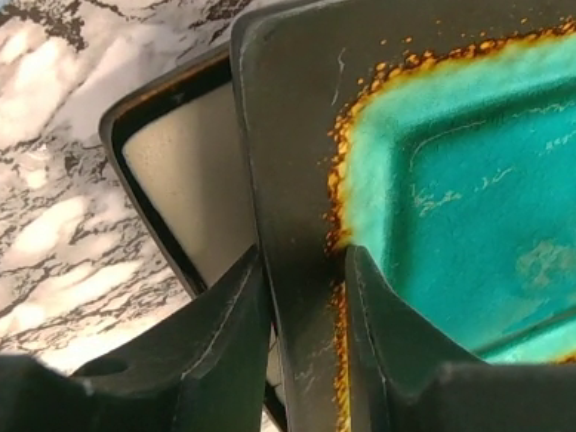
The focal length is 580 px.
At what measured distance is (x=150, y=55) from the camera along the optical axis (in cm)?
12.7

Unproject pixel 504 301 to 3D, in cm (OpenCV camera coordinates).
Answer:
(7.5, 2.9, 19.7)

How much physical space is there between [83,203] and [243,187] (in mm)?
41

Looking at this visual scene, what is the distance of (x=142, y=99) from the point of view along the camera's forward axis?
0.362ft

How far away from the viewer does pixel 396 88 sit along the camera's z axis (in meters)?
0.120

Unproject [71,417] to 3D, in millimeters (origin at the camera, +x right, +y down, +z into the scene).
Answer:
(-17, 16, 47)

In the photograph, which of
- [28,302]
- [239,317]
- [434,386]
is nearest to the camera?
[434,386]

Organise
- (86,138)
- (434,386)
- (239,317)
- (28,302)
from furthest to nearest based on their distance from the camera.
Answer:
(28,302) > (86,138) > (239,317) > (434,386)

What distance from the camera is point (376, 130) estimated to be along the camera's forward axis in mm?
126

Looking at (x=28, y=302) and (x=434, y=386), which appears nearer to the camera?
(x=434, y=386)

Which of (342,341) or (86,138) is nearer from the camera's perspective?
(86,138)

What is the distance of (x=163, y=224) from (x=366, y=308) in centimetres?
5.3

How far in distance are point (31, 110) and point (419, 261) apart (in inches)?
4.18

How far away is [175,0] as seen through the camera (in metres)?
0.122

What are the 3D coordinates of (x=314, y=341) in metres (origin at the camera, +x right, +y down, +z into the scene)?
(0.007, 0.033, 0.158)

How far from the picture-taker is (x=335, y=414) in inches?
7.11

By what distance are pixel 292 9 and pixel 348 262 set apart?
57mm

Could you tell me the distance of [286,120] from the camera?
0.379ft

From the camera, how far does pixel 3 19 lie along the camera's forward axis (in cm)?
11.3

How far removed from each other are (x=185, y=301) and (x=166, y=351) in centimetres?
9.7

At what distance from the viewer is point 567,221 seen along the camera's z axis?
0.181 m

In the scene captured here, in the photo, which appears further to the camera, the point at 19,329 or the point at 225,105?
the point at 19,329

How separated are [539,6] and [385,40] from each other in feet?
0.120
